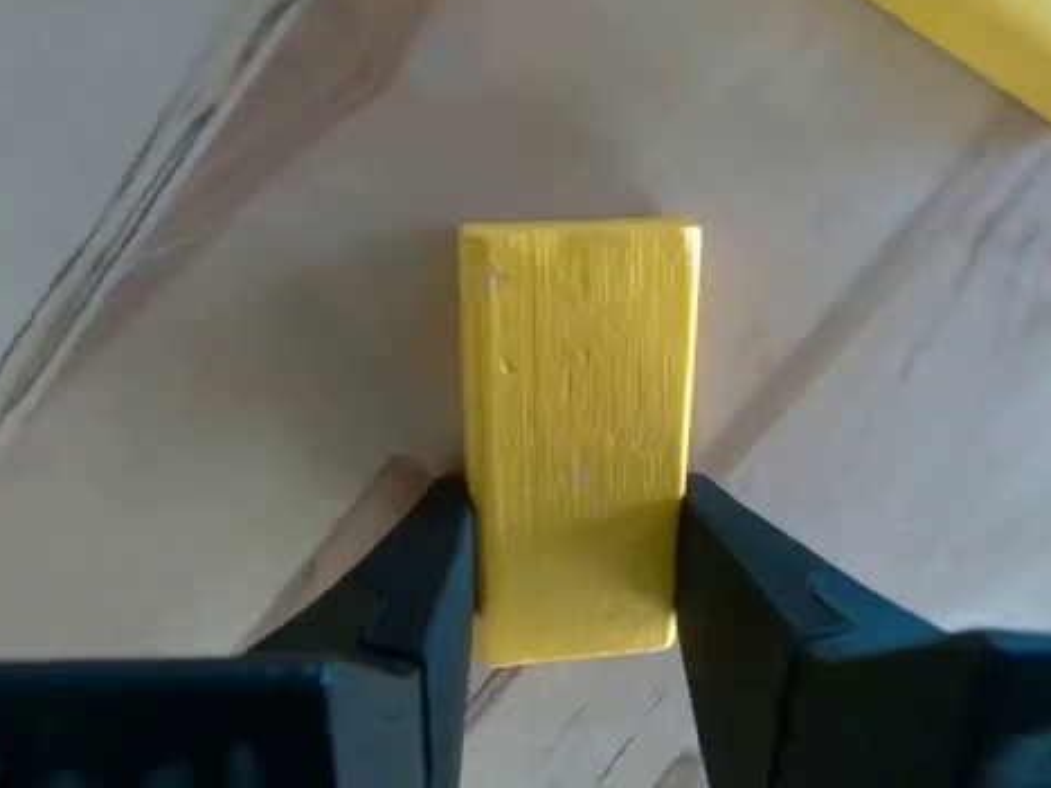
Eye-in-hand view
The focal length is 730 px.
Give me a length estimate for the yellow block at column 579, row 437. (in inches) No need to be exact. 2 in
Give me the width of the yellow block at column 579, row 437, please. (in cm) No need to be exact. 3 cm
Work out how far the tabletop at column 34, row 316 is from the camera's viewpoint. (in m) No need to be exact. 0.09 m
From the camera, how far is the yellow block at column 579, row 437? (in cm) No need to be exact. 9 cm
